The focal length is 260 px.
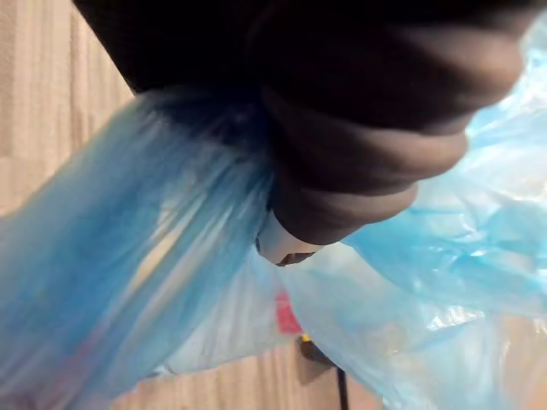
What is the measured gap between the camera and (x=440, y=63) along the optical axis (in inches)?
1.54

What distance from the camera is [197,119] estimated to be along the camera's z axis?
0.080 meters

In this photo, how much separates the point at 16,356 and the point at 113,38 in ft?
0.562

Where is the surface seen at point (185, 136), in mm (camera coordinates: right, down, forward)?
(-32, -25, 87)

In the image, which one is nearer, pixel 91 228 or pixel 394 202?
pixel 394 202

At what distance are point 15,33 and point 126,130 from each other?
0.672 metres

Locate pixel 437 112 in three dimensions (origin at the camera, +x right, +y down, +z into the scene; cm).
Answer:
(2.8, -1.8, 4.7)

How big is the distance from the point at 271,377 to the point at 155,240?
0.951 metres

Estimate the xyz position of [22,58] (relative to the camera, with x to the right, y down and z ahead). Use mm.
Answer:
(-493, -293, 487)

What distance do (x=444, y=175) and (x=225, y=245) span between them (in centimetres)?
10.3

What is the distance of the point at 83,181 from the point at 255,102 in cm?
7.6

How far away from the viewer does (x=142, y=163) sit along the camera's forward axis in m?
0.095

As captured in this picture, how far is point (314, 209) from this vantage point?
7.7 cm

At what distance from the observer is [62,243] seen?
0.333ft

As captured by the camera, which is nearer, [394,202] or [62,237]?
[394,202]

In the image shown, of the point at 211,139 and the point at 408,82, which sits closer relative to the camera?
the point at 408,82

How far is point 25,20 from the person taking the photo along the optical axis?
49.4 cm

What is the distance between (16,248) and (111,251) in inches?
1.56

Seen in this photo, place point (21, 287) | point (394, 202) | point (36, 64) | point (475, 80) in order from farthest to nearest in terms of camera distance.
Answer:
point (36, 64) → point (21, 287) → point (394, 202) → point (475, 80)

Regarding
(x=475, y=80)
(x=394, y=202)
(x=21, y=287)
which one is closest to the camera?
(x=475, y=80)

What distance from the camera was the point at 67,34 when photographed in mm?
548

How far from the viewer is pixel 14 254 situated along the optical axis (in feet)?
0.328

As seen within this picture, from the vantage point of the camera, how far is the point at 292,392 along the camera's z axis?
0.948 metres
